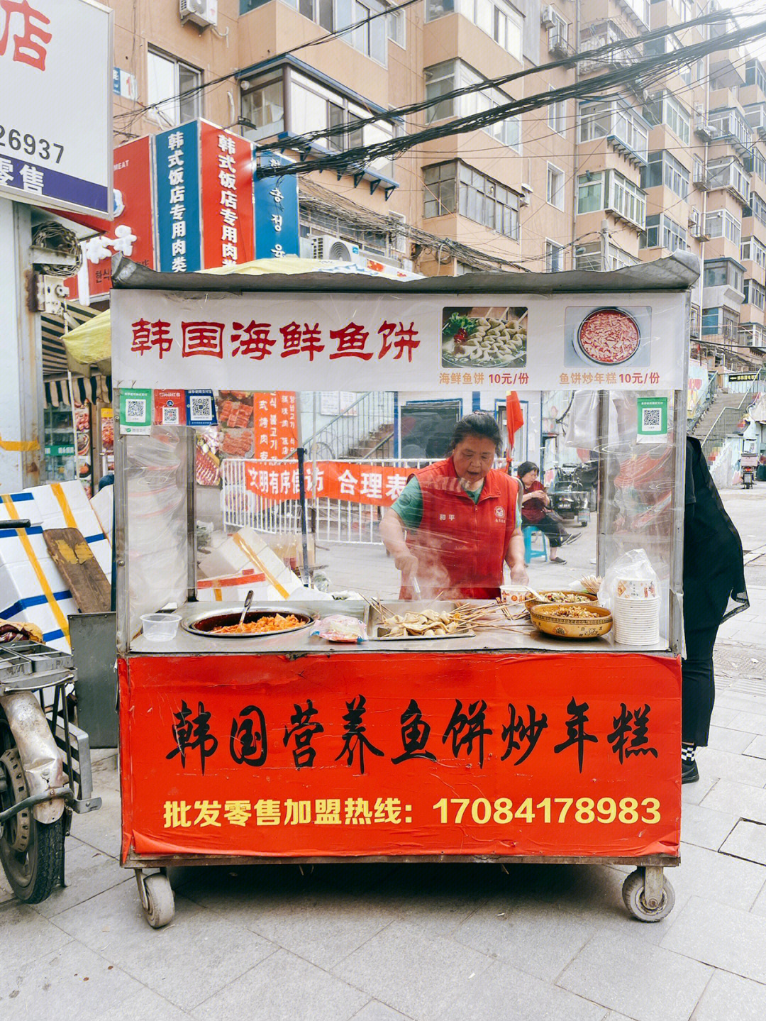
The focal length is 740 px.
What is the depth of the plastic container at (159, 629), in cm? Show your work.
Endpoints: (141, 620), (181, 620)
Physical size: about 15.5 cm
Size in pixels = 181 - 141 = 40 px
Depth = focal length * physical size / size in pixels = 740 * 15.5 / 40 = 286.8 cm
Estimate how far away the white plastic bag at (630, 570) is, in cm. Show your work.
Endpoints: (597, 597), (657, 576)
Physical size: about 23.9 cm
Size in pixels = sqrt((657 - 597)^2 + (597 - 576)^2) = 64 px
Depth = focal length * physical size / size in pixels = 740 * 23.9 / 64 = 276.3 cm
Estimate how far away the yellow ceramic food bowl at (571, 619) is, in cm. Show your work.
Endpoints: (532, 622), (612, 618)
Physical size: about 29.7 cm
Size in pixels = sqrt((612 - 532)^2 + (622 - 618)^2) = 80 px
Depth = focal length * physical size / size in pixels = 740 * 29.7 / 80 = 274.7 cm
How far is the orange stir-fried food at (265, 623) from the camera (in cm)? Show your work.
Endpoints: (211, 630), (310, 620)
Physical size: about 42.1 cm
Size in pixels = sqrt((310 - 211)^2 + (630 - 620)^2) = 100 px
Depth = focal length * physical size / size in pixels = 740 * 42.1 / 100 = 311.5 cm
